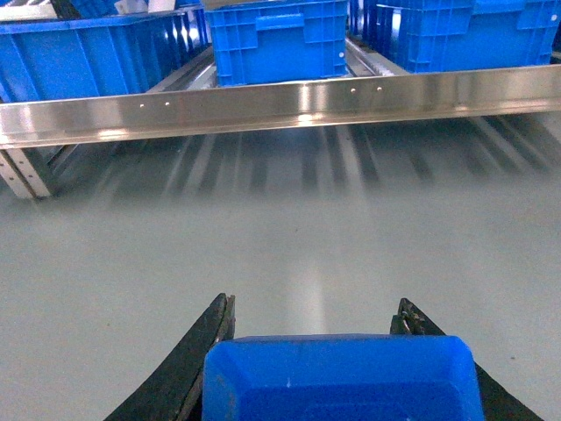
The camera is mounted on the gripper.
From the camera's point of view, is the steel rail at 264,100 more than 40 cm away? yes
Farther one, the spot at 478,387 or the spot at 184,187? The spot at 184,187 is the more distant one.
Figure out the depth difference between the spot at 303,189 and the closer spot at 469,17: By about 37.3 cm.
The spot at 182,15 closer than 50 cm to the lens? no
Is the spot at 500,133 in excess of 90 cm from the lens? yes
